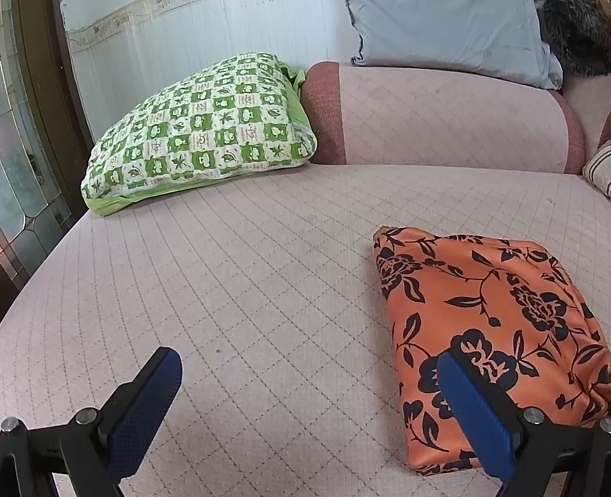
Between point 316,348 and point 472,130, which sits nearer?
point 316,348

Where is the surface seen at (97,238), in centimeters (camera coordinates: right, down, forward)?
(-41.9, -2.5, 52.9)

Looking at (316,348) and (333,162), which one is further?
(333,162)

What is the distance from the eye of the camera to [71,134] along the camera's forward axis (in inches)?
32.95

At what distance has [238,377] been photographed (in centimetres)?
28.0

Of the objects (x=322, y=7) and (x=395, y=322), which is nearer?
(x=395, y=322)

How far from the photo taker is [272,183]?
24.22 inches

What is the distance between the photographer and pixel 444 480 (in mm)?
178

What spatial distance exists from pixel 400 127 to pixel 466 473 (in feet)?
2.198

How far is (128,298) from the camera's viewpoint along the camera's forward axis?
38.3 cm

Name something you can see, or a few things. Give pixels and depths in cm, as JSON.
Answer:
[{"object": "grey pillow", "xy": [444, 30], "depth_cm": 62.0}, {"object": "pink quilted bed", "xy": [257, 292], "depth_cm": 37.7}, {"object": "green checked pillow", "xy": [202, 136], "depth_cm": 55.7}, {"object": "pink bolster", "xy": [440, 115], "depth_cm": 63.6}]

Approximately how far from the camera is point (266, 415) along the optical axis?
0.246 m

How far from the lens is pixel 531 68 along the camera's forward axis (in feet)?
1.984

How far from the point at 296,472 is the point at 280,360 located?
11.6 cm

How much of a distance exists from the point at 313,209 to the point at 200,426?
0.382 metres

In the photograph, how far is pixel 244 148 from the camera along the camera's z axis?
0.573 metres

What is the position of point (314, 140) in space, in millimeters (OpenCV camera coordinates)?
(18, -225, 626)

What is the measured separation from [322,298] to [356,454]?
0.609ft
